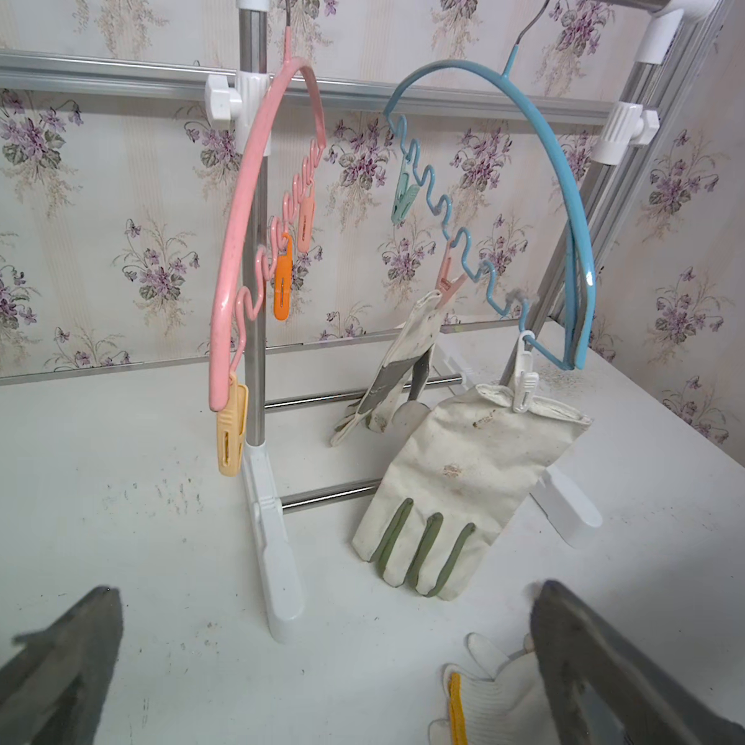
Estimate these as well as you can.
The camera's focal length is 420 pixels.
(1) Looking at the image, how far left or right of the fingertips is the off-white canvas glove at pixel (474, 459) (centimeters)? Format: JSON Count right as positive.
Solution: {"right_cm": 15.0}
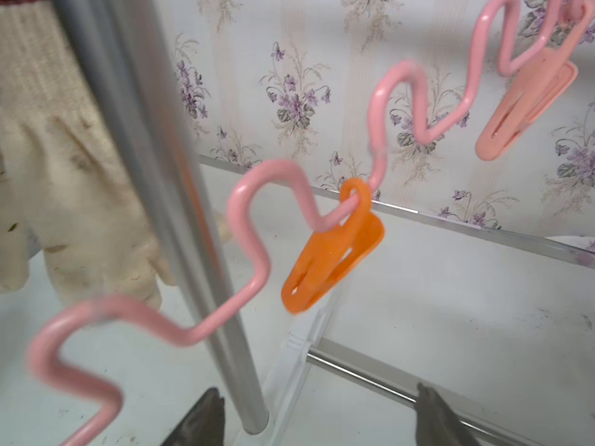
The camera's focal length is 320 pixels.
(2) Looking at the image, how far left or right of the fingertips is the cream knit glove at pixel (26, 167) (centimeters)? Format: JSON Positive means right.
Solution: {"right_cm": -13.8}
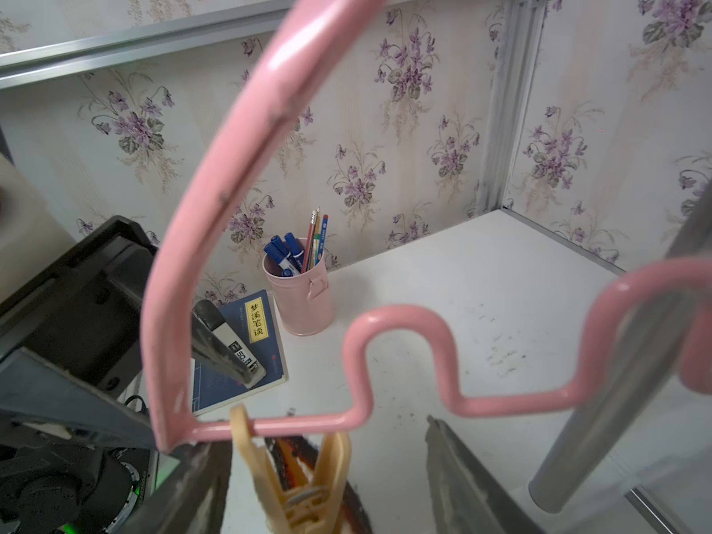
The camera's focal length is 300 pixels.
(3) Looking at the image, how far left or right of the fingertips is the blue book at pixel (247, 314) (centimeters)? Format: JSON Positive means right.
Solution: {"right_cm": -13.6}
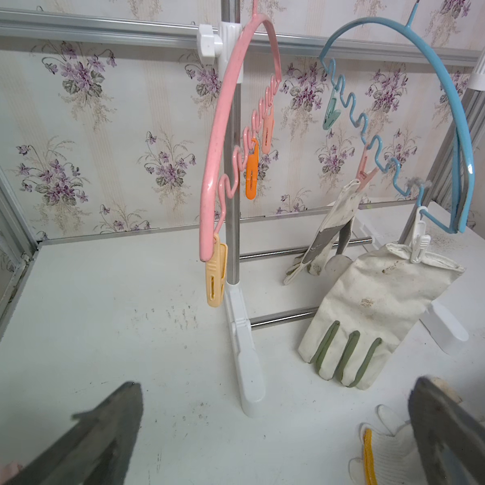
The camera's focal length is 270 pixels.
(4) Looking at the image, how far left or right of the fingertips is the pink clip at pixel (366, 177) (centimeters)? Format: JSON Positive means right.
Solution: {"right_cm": 14.5}
